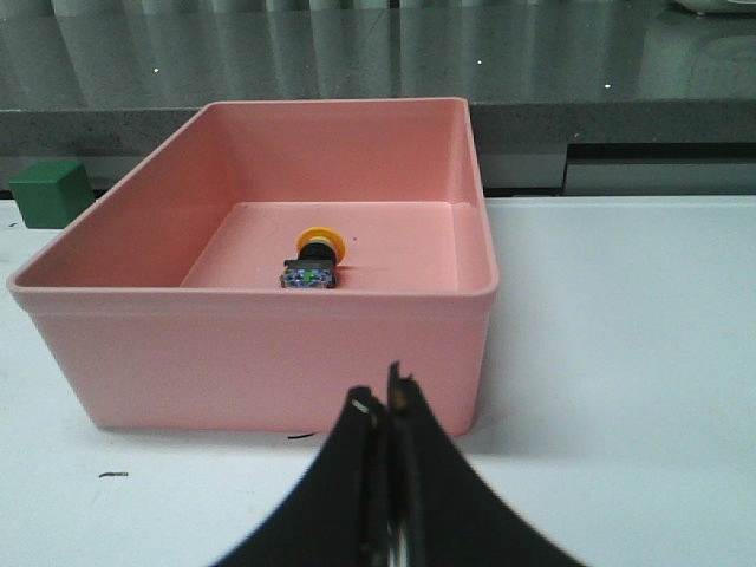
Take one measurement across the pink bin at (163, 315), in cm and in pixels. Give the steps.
Real size ≈ 23.5 cm
Edge pixels: (34, 257), (497, 267)
Apparent size = √((497 - 34)² + (267 - 257)²) = 463 px
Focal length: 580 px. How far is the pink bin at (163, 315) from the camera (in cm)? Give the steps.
Depth = focal length × real size / apparent size = 580 × 23.5 / 463 = 29.4 cm
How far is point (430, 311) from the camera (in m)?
0.263
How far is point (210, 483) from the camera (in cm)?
30.0
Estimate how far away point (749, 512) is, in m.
0.273
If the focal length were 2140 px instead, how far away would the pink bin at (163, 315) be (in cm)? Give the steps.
Depth = focal length × real size / apparent size = 2140 × 23.5 / 463 = 108.6 cm
